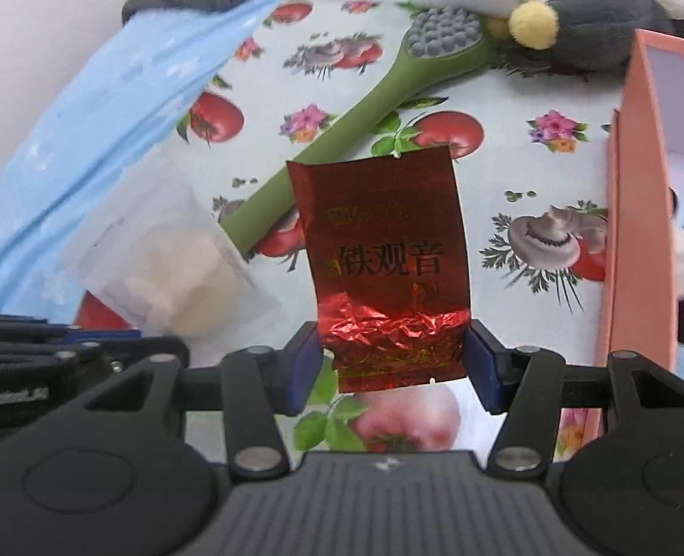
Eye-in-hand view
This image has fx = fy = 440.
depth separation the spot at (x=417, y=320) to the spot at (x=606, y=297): 12.8 cm
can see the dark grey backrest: NO
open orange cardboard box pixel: (x=636, y=191)
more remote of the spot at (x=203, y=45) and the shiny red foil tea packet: the spot at (x=203, y=45)
